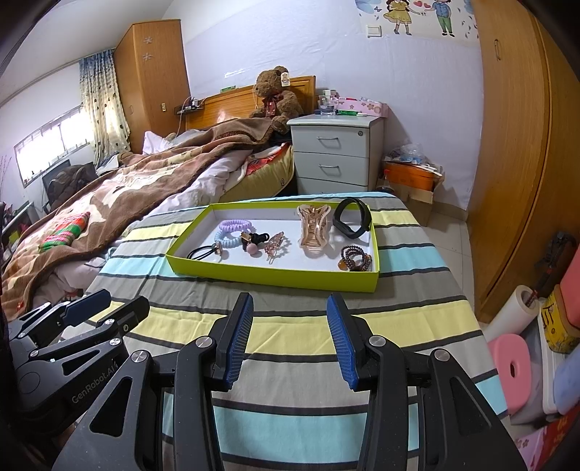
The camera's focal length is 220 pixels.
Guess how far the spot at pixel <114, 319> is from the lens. 4.3 in
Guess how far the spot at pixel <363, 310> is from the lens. 8.7 in
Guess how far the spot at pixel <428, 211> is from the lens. 41.4 in
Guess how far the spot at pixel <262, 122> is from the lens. 44.9 in
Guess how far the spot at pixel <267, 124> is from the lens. 44.6 in
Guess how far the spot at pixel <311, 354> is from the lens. 7.5 in
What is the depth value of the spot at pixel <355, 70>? 40.1 in
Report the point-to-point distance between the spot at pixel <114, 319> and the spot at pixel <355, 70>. 60.3 in
